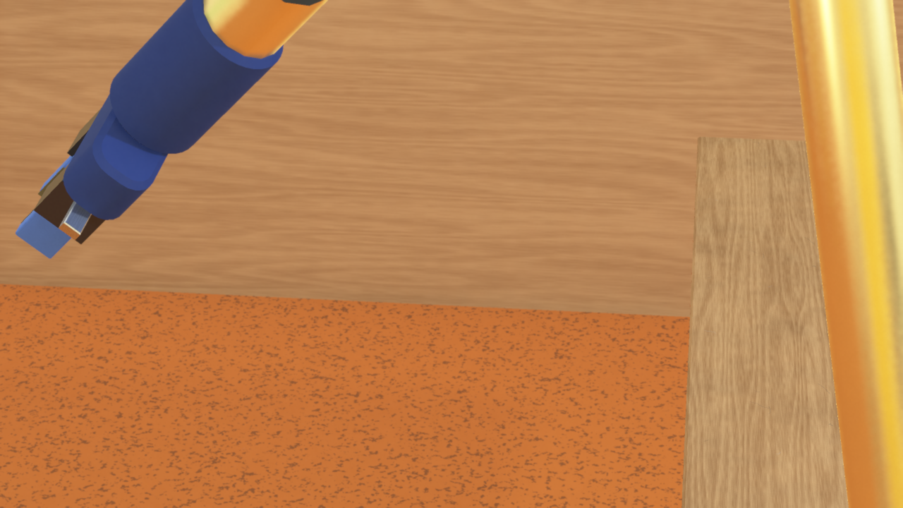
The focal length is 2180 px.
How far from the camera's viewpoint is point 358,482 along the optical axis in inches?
131.55

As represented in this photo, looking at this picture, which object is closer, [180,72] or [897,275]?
[897,275]

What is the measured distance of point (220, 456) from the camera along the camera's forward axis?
3.422 m

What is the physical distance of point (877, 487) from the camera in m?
0.926

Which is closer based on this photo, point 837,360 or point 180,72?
point 837,360

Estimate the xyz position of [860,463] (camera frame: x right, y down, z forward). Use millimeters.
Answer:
(174, 89, 928)

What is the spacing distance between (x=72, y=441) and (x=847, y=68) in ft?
8.965

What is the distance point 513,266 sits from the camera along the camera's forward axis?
3979 mm

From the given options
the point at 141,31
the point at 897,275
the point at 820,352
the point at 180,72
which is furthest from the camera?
the point at 141,31

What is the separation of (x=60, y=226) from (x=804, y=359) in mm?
766

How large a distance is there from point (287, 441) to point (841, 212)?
2.635 metres

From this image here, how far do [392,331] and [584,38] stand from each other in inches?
24.49

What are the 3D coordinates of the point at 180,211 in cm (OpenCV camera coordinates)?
(-49.7, -7.8, 401.6)

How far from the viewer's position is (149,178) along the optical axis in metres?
1.019

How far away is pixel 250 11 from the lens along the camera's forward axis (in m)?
0.961

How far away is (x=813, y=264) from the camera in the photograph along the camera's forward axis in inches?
71.76

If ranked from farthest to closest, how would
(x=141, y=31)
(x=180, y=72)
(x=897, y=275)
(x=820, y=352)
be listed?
(x=141, y=31), (x=820, y=352), (x=180, y=72), (x=897, y=275)

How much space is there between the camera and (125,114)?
1.017 metres

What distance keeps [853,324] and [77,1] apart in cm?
314.1

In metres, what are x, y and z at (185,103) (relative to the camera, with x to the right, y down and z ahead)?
(-0.122, -0.069, 1.000)

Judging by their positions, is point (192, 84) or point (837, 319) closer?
point (837, 319)

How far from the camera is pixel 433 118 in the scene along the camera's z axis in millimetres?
3898

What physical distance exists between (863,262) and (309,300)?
10.417 ft
